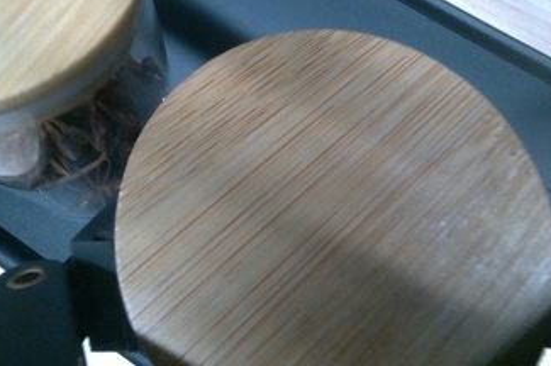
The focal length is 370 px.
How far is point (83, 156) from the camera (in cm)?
9.7
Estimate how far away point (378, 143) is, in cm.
5.6
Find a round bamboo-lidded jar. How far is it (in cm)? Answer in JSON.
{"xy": [338, 205], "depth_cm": 5.2}
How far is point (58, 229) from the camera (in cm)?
13.2
